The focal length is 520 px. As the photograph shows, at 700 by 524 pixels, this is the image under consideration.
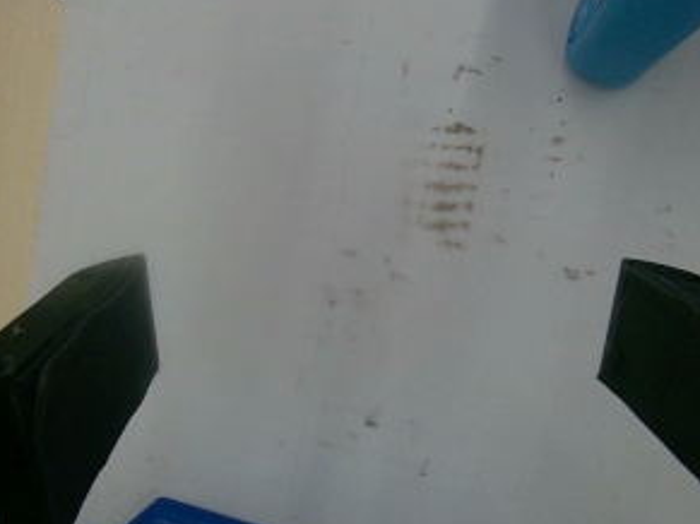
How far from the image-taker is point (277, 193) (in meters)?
0.32

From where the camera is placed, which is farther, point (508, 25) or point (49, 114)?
point (49, 114)

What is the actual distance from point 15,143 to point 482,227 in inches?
13.06

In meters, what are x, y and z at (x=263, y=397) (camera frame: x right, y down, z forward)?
(-0.054, 0.085, 0.324)

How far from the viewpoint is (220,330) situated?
1.071 feet

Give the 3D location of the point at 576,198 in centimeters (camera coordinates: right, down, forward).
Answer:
(12.5, -3.6, 29.6)

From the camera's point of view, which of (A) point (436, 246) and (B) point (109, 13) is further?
(B) point (109, 13)

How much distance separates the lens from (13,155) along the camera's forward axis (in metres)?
0.37

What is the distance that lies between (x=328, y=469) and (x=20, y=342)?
28.0cm

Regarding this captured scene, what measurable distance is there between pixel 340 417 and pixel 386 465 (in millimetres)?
39

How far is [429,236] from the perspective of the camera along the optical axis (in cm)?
30.7

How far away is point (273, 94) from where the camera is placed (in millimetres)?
318

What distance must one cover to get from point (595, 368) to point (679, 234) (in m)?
0.09

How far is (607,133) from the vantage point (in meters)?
0.29

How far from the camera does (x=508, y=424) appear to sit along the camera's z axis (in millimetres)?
304

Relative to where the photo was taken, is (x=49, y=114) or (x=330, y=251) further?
(x=49, y=114)

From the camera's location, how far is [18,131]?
0.37 meters

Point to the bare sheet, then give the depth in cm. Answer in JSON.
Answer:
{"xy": [275, 215], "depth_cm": 32.0}
